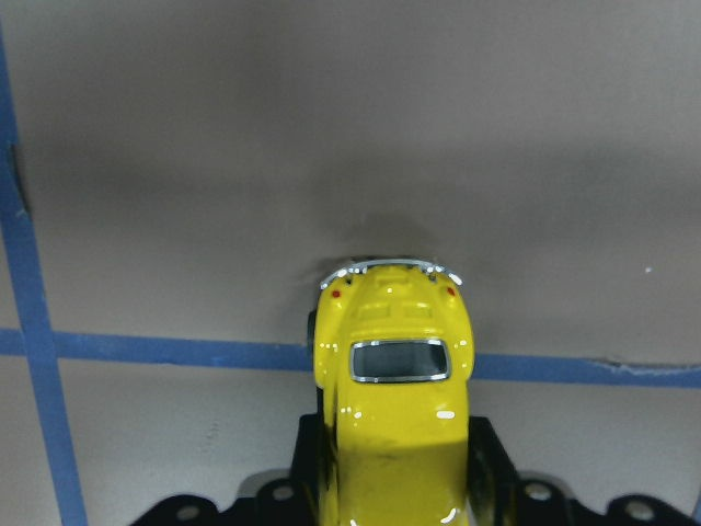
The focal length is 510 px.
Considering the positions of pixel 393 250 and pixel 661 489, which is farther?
pixel 661 489

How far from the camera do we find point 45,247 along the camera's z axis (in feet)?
0.506

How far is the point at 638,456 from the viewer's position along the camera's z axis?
0.185 m

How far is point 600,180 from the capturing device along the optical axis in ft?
0.484

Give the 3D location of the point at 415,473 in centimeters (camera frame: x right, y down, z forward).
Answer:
(1.6, 5.2, 12.8)

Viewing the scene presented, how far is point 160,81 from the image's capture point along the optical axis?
137mm

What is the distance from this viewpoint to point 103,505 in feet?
0.628

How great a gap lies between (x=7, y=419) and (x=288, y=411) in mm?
99

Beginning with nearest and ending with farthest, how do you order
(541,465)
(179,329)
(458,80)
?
(458,80) → (179,329) → (541,465)

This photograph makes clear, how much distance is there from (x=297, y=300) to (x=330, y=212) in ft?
0.102

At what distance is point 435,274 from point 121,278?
0.317ft

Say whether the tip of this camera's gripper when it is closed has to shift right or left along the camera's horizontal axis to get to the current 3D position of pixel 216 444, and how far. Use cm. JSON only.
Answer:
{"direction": "left", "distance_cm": 6.1}

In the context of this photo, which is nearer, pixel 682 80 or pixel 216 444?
pixel 682 80

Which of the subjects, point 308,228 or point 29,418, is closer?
point 308,228

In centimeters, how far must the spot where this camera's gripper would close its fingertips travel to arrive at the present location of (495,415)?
4.1

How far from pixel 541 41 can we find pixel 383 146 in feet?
0.162

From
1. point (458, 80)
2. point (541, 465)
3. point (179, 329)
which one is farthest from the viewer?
point (541, 465)

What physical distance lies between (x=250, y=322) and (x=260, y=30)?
8.6cm

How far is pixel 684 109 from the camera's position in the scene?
0.141 m

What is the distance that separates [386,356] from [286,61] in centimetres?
8.2

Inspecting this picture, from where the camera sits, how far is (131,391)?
173mm

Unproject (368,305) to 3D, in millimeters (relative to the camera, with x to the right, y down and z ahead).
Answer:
(4, 11, 137)

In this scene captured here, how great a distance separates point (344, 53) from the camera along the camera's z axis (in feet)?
0.443

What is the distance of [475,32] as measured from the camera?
5.24 inches

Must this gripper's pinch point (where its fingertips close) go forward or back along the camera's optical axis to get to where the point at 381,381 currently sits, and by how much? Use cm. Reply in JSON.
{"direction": "back", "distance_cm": 3.0}

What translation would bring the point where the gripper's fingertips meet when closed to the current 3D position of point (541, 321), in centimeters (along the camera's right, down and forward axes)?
(4.8, -3.9, 0.4)

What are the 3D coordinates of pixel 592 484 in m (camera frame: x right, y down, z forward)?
(0.089, 0.082, 0.190)
